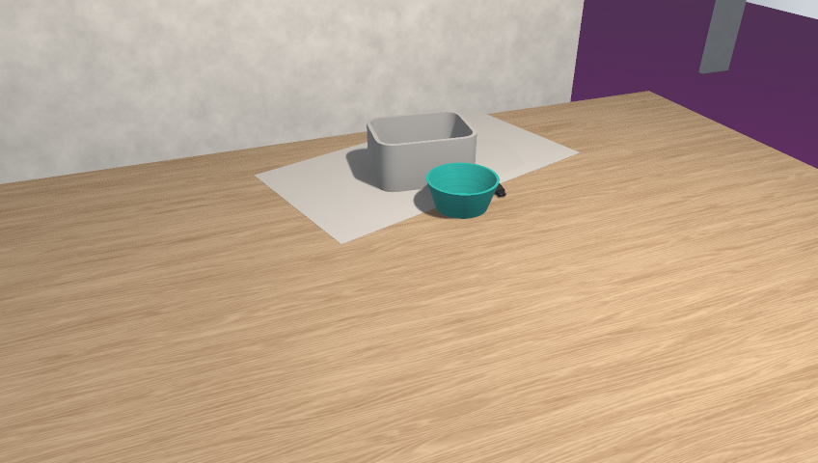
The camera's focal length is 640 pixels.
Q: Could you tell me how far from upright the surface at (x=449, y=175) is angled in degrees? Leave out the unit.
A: 18
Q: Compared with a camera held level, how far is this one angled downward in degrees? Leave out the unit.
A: 31
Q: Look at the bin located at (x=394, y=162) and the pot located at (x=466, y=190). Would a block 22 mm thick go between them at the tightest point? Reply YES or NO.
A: NO
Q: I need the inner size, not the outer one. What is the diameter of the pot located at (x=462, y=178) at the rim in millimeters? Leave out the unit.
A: 101
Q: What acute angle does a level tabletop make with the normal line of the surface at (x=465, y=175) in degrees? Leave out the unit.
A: 18
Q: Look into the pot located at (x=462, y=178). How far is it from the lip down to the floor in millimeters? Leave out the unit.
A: 44
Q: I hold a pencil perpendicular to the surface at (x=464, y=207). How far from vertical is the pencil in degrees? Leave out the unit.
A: 72
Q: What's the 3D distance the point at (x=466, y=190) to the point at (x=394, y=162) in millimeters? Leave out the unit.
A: 123
